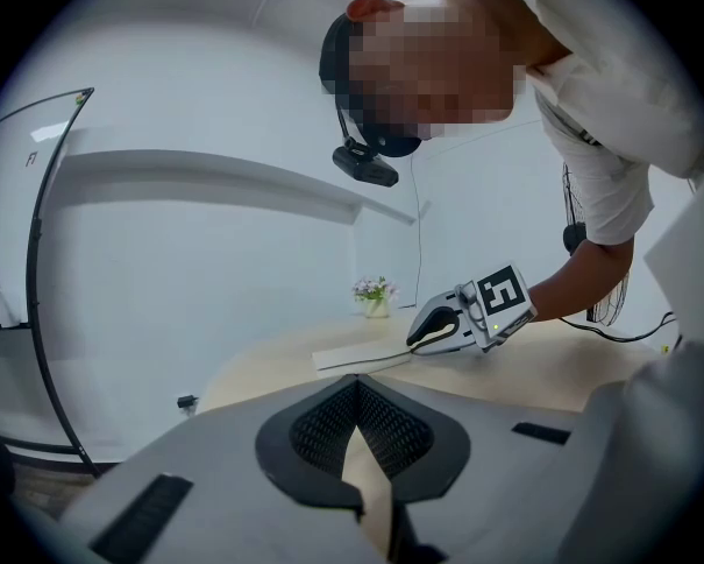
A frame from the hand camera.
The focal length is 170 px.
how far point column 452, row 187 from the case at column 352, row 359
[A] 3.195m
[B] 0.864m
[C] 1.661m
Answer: [C] 1.661m
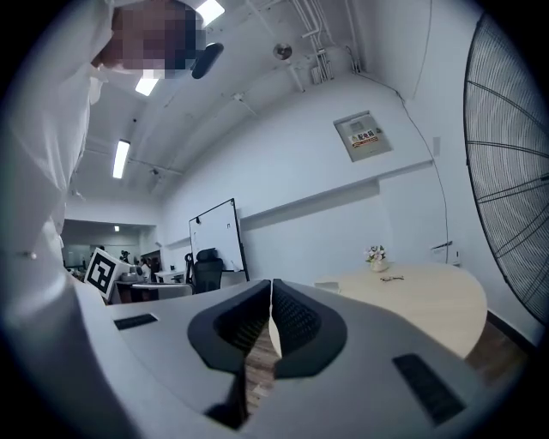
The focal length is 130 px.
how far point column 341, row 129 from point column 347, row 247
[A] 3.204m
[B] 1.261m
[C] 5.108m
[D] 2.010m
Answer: [B] 1.261m
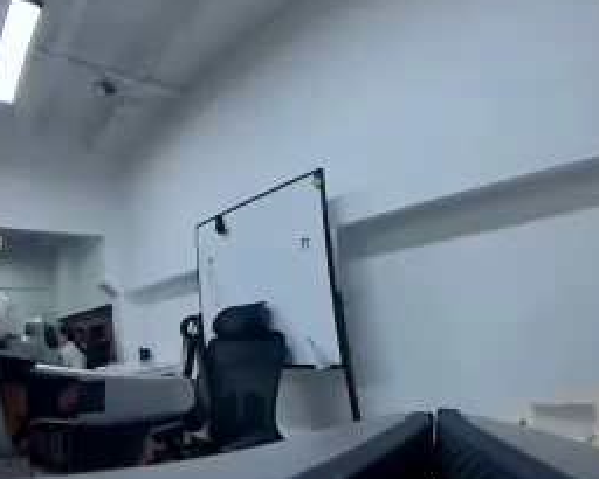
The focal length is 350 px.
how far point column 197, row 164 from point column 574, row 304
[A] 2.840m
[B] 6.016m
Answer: [A] 2.840m
